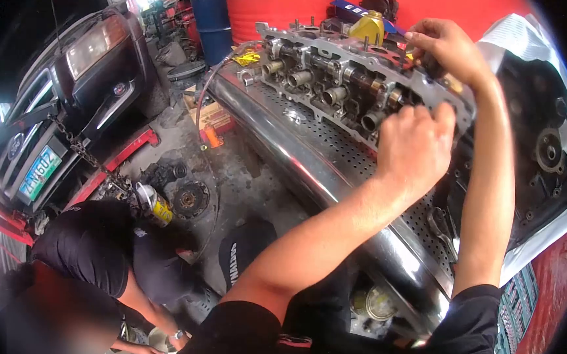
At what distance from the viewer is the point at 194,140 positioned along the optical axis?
4.186 ft

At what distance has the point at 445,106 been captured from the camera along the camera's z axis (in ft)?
0.511

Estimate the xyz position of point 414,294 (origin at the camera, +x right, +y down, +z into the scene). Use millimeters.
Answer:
(245, 213, 269)

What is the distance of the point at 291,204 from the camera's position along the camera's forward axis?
1.020 meters

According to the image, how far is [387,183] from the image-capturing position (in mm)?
200

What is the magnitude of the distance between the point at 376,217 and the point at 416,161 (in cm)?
7.6

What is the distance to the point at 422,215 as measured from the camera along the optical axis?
1.054 feet

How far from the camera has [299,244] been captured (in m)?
0.243

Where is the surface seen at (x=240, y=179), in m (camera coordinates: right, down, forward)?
(-0.236, 0.014, 1.097)

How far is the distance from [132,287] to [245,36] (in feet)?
3.720

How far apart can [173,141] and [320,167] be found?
1.262 metres

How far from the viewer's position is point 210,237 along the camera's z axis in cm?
92.5

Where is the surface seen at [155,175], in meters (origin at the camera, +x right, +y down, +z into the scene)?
(-0.797, -0.022, 1.080)

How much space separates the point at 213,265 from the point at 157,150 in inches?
35.55

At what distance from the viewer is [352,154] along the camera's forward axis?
15.36 inches

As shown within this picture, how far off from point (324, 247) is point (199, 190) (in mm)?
943

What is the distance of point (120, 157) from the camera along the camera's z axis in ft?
3.347
